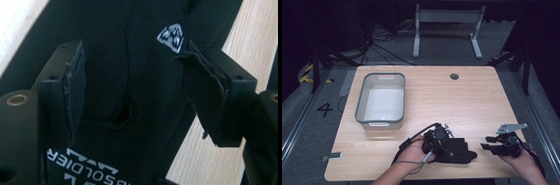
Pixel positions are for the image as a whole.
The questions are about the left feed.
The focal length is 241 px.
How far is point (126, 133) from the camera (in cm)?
11.2
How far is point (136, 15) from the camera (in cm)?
14.3
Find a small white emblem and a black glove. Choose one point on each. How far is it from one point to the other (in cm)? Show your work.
Small white emblem: at (171, 35), depth ≈ 14.0 cm
Black glove: at (149, 1), depth ≈ 14.6 cm
Difference in the image plane ≈ 2.4 cm
Depth difference = 14.6 - 14.0 = 0.6 cm
Distance = sqrt(difference in the image plane^2 + depth difference^2) = sqrt(2.4^2 + 0.6^2) = 2.5 cm
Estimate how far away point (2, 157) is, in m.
0.052
